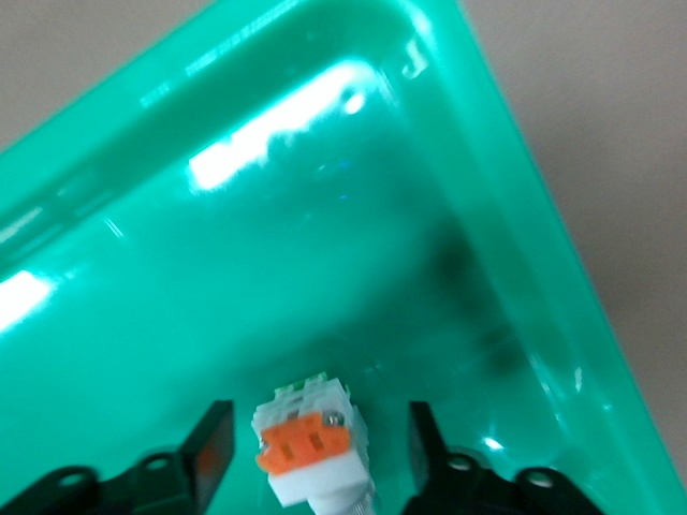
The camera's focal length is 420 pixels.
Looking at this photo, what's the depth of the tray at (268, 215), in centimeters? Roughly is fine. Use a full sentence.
From the viewpoint of this photo, the tray at (268, 215) is 16 centimeters away.
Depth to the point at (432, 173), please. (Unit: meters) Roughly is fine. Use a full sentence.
The point at (432, 173) has a depth from the camera of 0.16 meters.
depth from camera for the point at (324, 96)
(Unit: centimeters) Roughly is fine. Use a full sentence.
The point at (324, 96) sits 15 centimeters from the camera.
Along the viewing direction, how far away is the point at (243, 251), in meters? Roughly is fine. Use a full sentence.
The point at (243, 251) has a depth from the camera of 0.17 meters.
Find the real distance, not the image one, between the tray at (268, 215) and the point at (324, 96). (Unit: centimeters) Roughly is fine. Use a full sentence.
From the tray at (268, 215) to the point at (324, 96) it is 5 centimeters.
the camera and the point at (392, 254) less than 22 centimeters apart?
Yes
